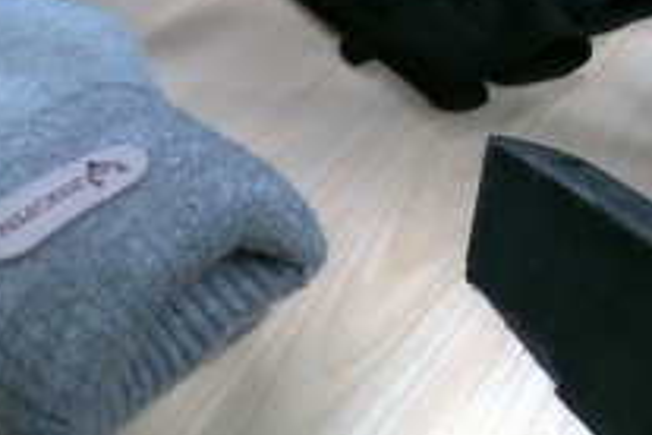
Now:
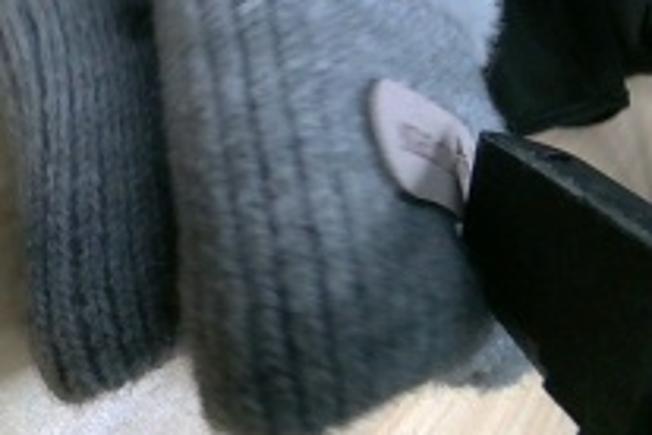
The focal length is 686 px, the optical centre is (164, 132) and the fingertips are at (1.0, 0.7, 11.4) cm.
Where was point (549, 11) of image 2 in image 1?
[479, 4]
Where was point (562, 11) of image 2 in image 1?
[489, 0]
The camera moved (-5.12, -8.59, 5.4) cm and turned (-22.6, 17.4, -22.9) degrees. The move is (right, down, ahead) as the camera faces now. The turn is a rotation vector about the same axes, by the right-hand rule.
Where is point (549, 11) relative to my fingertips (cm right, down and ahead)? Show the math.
In image 1: (479, 4)
Lens distortion: small
Corrected for the turn = (479, 4) rotated by (22.6, -17.4, 22.9) degrees = (356, -174)
Disparity in x = 356 - 549 = -193 px
Pixels from centre = 356 - 164 = 192 px
Depth = (focal length × move right - pixels from centre × move ahead) / disparity = (686 × (-5.12) - 192 × 5.4) / (-193) = (-3512.32 - 1036.8) / (-193) = -4549.12 / (-193) = 23.6 cm
Right of the camera ≈ 13.4 cm
Down from the camera ≈ -4.2 cm
Offset = (right, down, depth) - fingertips = (13.4, -4.2, 23.6) - (1.0, 0.7, 11.4) = (12.4, -4.9, 12.2) cm
Between the fingers? no
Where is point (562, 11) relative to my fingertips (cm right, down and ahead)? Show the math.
In image 1: (489, 0)
Lens distortion: small
Corrected for the turn = (489, 0) rotated by (22.6, -17.4, 22.9) degrees = (366, -173)
Disparity in x = 366 - 562 = -196 px
Pixels from centre = 366 - 164 = 202 px
Depth = (focal length × move right - pixels from centre × move ahead) / disparity = (686 × (-5.12) - 202 × 5.4) / (-196) = (-3512.32 - 1090.8) / (-196) = -4603.12 / (-196) = 23.5 cm
Right of the camera = (x - centre x) × depth / focal length = (562 - 164) × 23.5 / 686 = 13.6 cm
Down from the camera = (y - centre y) × depth / focal length = (11 - 132) × 23.5 / 686 = -4.1 cm
Offset = (right, down, depth) - fingertips = (13.6, -4.1, 23.5) - (1.0, 0.7, 11.4) = (12.6, -4.8, 12.1) cm
Between the fingers? no
